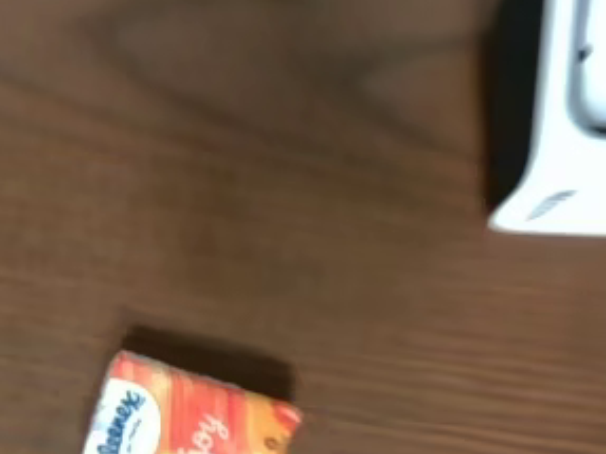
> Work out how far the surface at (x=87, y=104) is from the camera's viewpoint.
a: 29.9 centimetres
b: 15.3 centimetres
a
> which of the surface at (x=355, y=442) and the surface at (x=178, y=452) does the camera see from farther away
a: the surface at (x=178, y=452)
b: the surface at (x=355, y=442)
b
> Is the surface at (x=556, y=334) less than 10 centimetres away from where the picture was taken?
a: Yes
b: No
b
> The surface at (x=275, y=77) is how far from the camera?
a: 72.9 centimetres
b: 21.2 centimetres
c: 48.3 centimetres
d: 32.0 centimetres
d
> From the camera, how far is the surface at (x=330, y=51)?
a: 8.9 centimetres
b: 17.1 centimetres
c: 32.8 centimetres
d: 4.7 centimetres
c
